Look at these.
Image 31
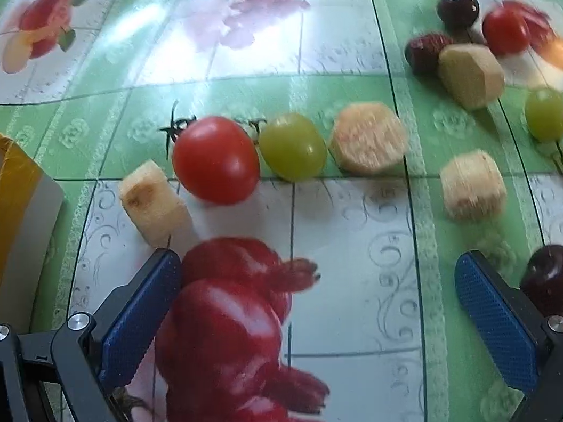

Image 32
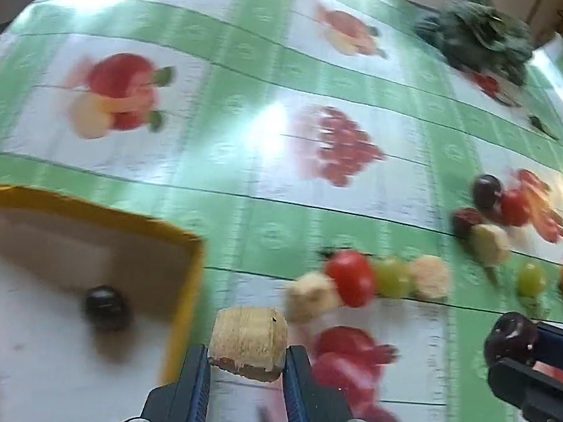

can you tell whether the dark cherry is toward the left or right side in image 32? right
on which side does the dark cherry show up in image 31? right
